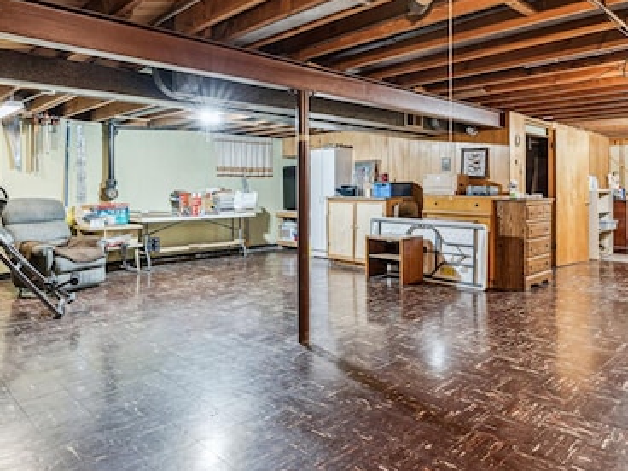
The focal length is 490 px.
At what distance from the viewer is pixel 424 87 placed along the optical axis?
520 centimetres

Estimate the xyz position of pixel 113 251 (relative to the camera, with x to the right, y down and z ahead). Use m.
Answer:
(-3.00, 0.20, 8.12)

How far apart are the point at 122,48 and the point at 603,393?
3.50 metres

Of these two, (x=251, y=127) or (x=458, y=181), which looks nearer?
(x=458, y=181)

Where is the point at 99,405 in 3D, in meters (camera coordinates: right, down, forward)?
(-1.18, 0.94, 3.09)

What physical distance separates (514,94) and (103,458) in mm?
5034

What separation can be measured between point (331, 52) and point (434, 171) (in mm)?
3956

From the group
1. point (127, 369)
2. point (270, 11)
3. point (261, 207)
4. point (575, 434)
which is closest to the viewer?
point (575, 434)

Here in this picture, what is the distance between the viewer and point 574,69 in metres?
4.06

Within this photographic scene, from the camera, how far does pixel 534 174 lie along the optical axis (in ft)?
26.1

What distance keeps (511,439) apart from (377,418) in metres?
0.68

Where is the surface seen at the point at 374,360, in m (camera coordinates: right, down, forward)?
(0.45, 0.87, 3.55)

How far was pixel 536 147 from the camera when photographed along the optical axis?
314 inches

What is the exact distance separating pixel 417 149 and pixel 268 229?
358 cm

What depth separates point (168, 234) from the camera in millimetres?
8626

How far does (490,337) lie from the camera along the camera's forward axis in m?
3.96

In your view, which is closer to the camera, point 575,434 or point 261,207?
point 575,434

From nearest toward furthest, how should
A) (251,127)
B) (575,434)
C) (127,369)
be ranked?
1. (575,434)
2. (127,369)
3. (251,127)

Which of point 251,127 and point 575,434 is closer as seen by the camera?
point 575,434

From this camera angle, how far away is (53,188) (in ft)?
24.9

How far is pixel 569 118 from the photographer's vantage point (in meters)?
7.14

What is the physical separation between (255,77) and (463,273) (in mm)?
3547

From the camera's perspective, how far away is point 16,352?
414cm
